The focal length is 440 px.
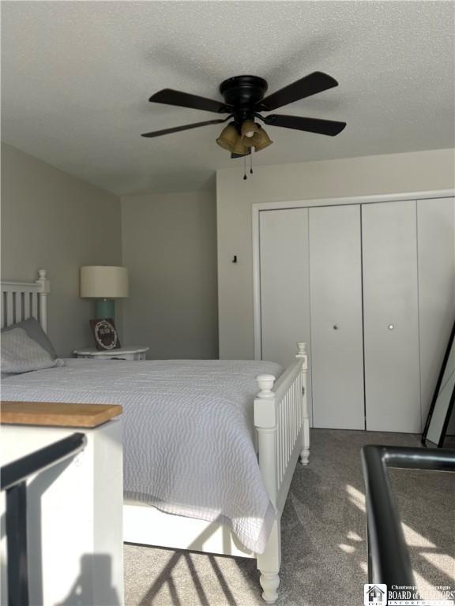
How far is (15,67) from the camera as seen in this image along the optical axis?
7.48 feet

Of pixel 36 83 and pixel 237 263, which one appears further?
pixel 237 263

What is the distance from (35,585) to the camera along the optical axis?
930 mm

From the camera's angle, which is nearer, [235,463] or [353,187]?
[235,463]

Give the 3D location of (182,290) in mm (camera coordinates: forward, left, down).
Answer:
(4969, 511, -138)

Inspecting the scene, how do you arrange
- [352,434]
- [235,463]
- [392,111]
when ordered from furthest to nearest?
[352,434], [392,111], [235,463]

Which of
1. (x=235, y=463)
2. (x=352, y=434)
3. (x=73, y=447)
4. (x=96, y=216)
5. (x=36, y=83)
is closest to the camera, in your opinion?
(x=73, y=447)

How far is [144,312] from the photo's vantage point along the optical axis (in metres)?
5.07

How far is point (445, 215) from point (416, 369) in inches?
53.4

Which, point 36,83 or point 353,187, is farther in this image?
point 353,187

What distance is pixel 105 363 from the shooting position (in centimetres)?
300

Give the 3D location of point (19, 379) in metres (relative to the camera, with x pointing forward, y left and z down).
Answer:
(2.37, 1.12, 0.41)

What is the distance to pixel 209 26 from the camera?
1965 millimetres

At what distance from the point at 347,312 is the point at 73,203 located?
276 centimetres

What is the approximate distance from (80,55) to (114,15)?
1.29 ft

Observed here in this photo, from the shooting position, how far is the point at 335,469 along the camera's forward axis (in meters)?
2.99

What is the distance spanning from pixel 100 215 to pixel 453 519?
4.03 m

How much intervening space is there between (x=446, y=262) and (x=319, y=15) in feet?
8.37

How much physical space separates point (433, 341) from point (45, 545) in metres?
3.64

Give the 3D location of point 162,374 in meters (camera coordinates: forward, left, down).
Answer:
(2.41, 0.36, 0.39)

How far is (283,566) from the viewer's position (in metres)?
1.91

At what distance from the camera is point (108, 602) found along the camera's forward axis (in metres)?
0.93

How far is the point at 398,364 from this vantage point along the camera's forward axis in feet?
12.8
